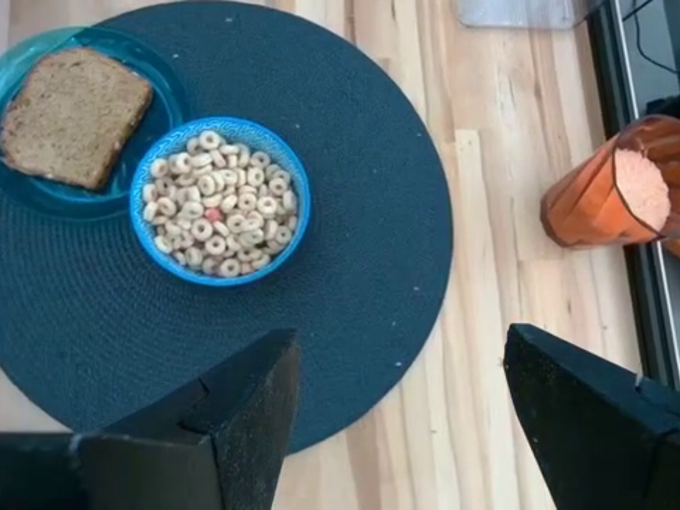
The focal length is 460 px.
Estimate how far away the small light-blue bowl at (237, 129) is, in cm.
30.4
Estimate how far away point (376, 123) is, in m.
0.407
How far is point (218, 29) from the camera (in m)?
0.395
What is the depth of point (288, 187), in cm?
33.8
